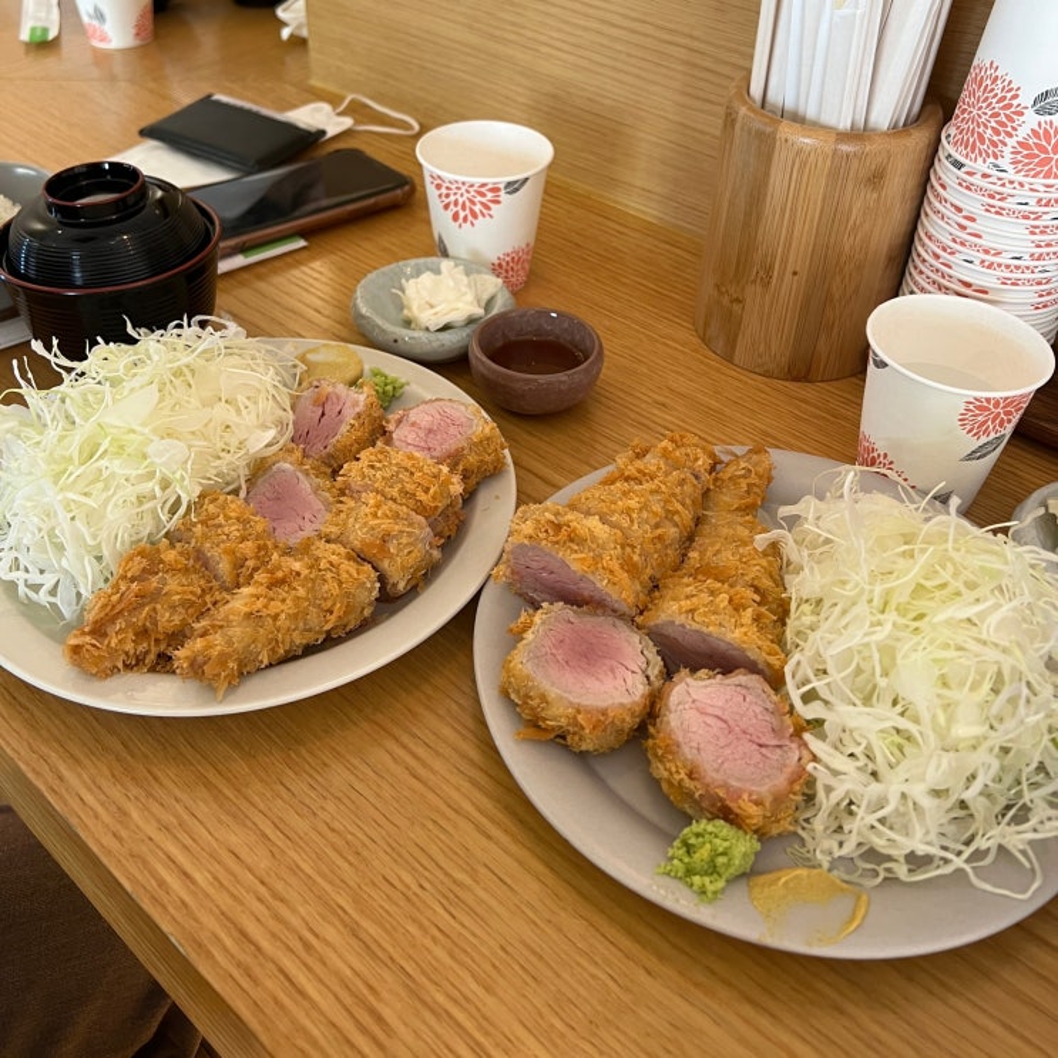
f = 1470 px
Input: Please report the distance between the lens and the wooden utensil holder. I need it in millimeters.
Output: around 673 millimetres
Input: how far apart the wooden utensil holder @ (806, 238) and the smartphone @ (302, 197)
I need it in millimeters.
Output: around 298 millimetres
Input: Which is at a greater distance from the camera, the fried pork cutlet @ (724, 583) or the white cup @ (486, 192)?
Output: the white cup
